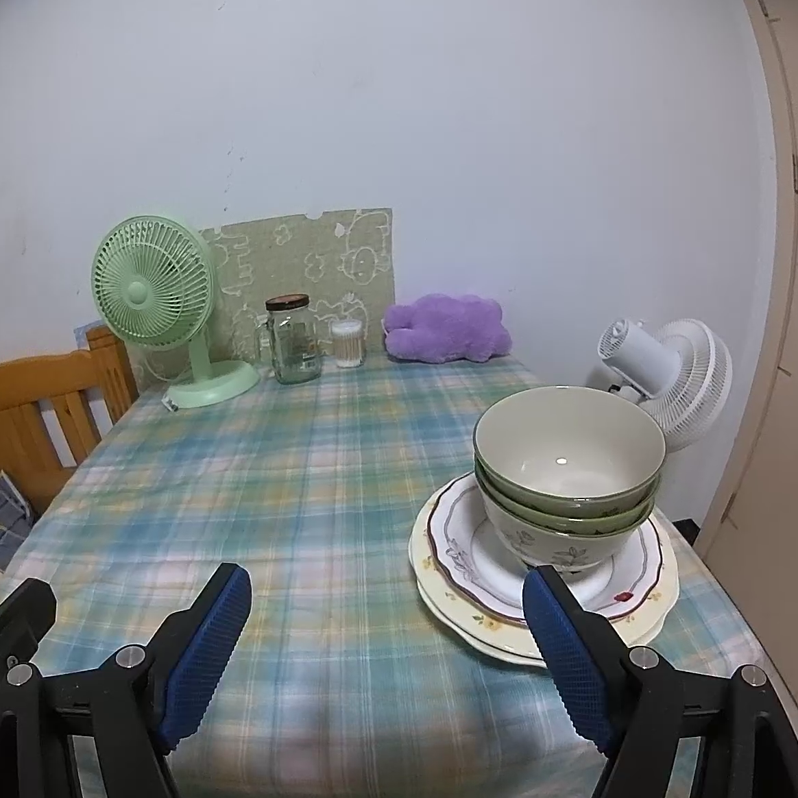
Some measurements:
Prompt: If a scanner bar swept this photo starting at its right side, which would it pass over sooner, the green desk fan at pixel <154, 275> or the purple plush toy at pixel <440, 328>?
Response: the purple plush toy

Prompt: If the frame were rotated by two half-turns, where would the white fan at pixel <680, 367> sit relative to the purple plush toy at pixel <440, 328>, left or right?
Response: right

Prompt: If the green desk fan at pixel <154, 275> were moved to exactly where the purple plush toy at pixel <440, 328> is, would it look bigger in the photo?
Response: no

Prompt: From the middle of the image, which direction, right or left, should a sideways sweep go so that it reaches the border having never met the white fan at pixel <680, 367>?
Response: left

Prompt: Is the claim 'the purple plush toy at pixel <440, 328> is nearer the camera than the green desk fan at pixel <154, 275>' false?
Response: yes

